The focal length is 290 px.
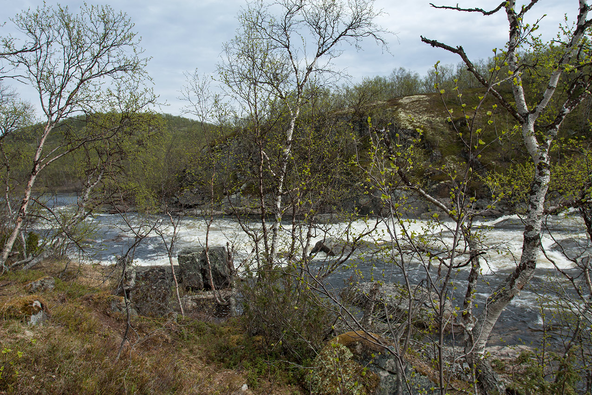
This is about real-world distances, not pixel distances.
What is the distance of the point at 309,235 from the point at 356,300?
2.45 m

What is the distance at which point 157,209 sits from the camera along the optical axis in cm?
1039

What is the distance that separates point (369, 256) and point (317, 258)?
3.10 m

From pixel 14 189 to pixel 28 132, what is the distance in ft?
10.2

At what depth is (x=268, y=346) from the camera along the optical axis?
6.23 m

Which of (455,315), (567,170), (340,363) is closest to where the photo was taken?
(455,315)

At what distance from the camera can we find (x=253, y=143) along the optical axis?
26.7 ft

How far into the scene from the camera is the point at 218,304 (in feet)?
33.6

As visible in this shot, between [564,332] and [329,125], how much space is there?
9739mm

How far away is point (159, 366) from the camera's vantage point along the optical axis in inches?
191

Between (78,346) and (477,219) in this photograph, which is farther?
(477,219)

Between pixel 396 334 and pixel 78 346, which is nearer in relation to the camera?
pixel 396 334

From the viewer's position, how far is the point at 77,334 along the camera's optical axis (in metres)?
5.02

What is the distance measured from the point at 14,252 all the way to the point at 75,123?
629 cm

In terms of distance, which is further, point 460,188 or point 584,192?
point 584,192

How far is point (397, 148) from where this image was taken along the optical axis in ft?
14.9

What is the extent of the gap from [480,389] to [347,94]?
2090 centimetres

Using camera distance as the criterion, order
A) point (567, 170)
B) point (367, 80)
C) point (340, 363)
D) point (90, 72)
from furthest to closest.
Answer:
point (367, 80), point (90, 72), point (567, 170), point (340, 363)

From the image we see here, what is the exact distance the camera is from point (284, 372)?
18.7 feet

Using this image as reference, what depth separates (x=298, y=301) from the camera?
5.96 m

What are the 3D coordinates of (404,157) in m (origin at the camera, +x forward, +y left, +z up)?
(3.40, -1.27, 0.46)

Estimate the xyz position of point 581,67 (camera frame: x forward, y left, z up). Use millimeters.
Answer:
(4695, -4599, 2094)

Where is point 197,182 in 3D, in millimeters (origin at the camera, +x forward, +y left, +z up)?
(12023, 4066, 623)
